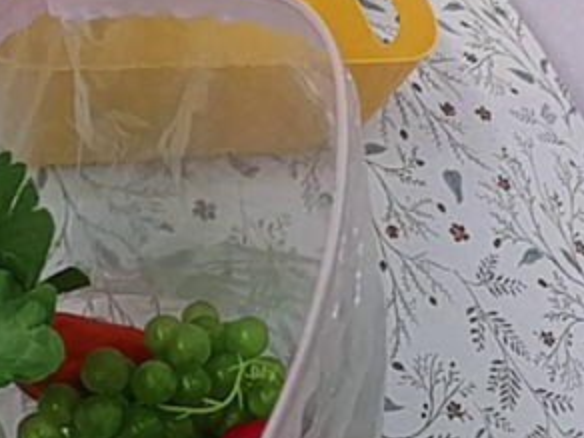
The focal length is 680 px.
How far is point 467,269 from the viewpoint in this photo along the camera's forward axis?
1.667 feet

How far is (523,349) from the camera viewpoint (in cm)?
49.0

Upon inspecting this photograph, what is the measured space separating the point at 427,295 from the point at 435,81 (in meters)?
0.22

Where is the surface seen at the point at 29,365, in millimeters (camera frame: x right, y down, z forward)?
(-83, 45, 200)

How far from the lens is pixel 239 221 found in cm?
45.8

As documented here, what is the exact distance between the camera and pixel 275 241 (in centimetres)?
45.9

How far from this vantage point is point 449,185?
0.55 metres

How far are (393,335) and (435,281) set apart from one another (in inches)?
2.36

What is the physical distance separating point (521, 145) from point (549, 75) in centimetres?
12.9

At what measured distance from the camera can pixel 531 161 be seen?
59.8 cm

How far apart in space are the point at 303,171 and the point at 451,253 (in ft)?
0.42

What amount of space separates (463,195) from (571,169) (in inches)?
5.80

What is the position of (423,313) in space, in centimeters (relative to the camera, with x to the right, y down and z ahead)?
(9.3, 6.4, 47.4)

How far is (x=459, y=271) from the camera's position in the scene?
1.654 ft

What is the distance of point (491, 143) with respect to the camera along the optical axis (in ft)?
1.94

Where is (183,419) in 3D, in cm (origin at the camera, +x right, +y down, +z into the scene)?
(-4.4, 8.2, 26.7)

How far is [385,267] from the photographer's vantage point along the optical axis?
1.584ft
